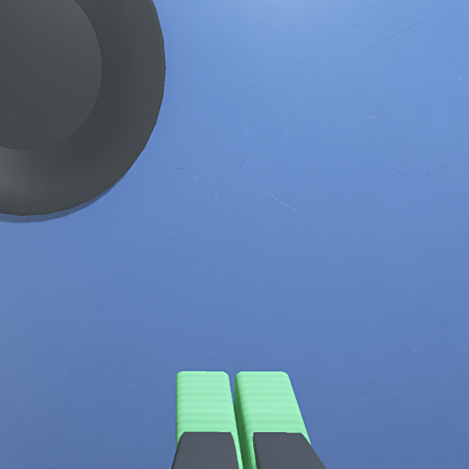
- Forward gap along the gripper's pointing direction between gripper tips and the plate at pixel <15, 94> (centimeters)? No need to be exact. Leave out the unit.
= 30
- How far ahead of your fingertips is the surface at <421, 176>, counting only the way the gripper faces (centimeters)? No need to be exact. Leave out the unit.
= 29
- Report fingertip-to-surface at <179, 236> range. Use centimeters. No need to be exact. Leave out the unit.
= 31
- In 3D, how far are the fingertips from the surface at <355, 78> (centimeters)? No need to be exact. Leave out the unit.
= 32
